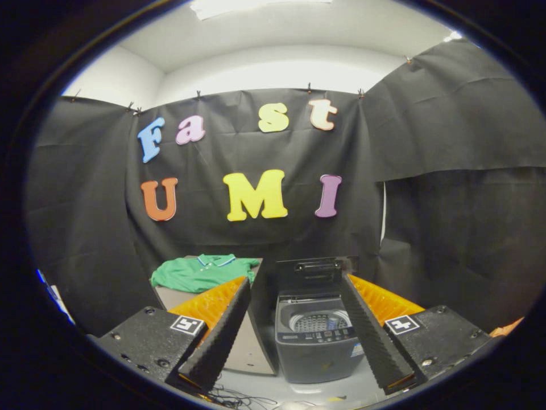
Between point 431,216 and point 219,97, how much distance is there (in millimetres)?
1425

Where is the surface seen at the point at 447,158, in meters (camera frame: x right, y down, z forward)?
(0.618, -0.203, 0.409)

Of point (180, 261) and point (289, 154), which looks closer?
point (180, 261)

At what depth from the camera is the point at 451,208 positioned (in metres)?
0.469

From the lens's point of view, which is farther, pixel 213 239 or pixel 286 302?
pixel 213 239

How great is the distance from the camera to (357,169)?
969 mm

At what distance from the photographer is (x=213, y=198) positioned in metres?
0.998

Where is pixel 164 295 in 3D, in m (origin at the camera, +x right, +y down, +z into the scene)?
(-0.421, 0.371, 0.503)

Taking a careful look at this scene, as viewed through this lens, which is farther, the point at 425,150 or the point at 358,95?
the point at 358,95

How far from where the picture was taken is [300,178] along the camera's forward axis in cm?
99.3

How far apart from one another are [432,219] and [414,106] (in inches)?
23.63

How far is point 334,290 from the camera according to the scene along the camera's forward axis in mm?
713

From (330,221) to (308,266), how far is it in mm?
430

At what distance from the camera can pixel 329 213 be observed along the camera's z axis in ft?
3.315

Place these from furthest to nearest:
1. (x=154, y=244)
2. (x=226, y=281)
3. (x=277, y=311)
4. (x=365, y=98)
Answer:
(x=154, y=244)
(x=365, y=98)
(x=277, y=311)
(x=226, y=281)

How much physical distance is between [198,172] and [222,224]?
1.199 feet

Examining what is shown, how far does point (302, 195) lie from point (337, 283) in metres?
0.560

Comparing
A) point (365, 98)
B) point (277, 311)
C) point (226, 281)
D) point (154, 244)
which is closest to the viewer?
point (226, 281)

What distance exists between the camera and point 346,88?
945 mm

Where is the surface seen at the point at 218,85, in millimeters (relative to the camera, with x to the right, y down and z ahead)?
(-422, -942, 956)

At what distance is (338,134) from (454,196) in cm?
76.0

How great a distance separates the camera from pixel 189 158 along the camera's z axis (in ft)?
3.231

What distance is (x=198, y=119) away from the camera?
37.99 inches
